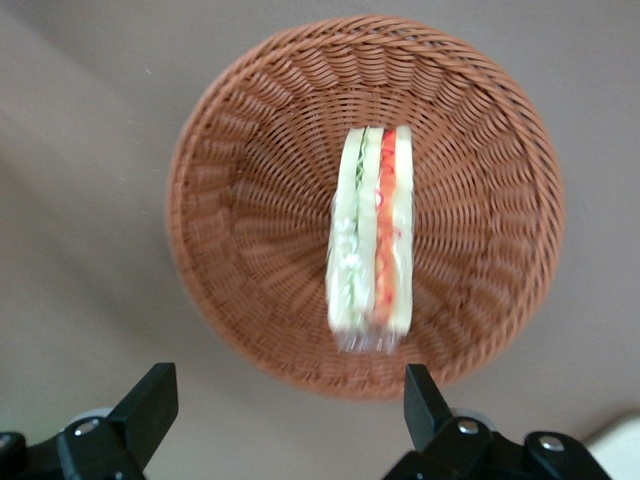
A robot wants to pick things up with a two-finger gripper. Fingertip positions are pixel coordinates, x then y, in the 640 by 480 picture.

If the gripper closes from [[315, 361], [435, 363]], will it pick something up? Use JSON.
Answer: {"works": false, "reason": "misses"}

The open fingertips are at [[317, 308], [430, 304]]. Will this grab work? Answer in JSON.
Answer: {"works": true}

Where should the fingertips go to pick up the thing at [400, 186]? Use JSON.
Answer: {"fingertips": [[312, 267], [429, 284]]}

